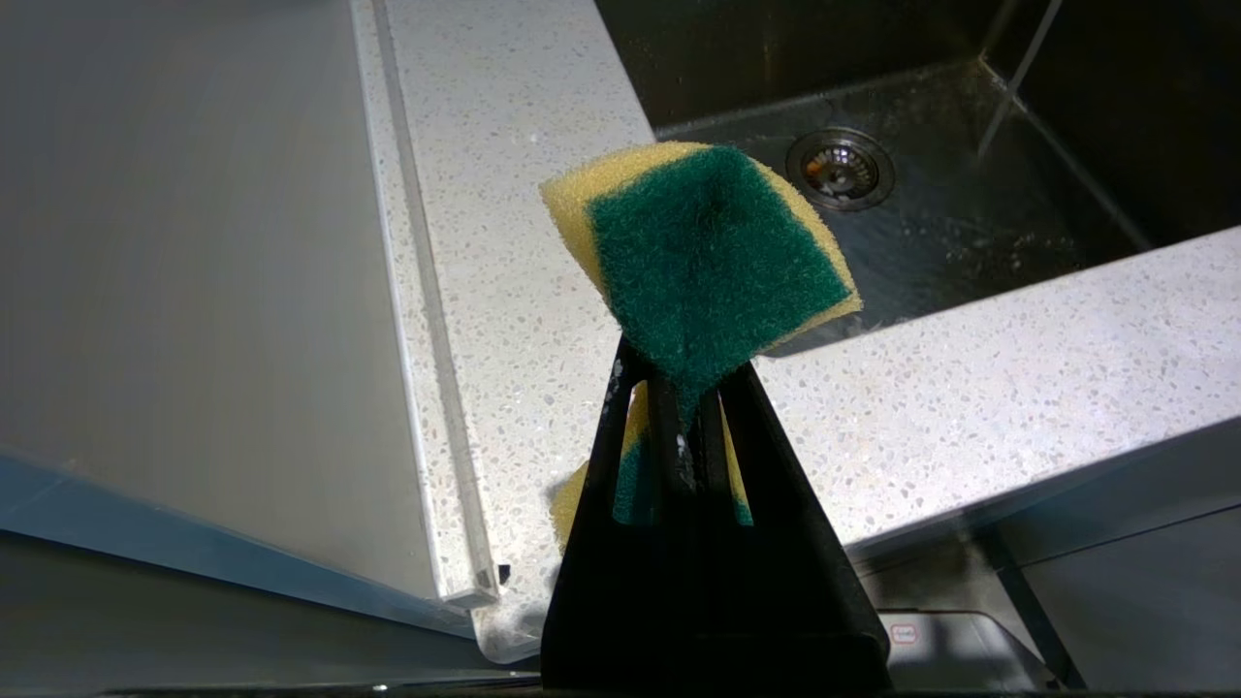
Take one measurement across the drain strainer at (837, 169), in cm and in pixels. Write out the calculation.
Actual size ~ 11.6 cm
Endpoints: (787, 169), (892, 169)
Size in pixels = 892 - 787 = 105 px
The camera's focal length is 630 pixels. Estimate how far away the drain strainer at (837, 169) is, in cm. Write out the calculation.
Depth = focal length * actual size / size in pixels = 630 * 11.6 / 105 = 69.6 cm
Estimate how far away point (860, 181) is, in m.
0.686
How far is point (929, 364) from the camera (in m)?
0.289
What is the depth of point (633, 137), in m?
0.376
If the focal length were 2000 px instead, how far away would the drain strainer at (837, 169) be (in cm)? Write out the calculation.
Depth = focal length * actual size / size in pixels = 2000 * 11.6 / 105 = 221.0 cm
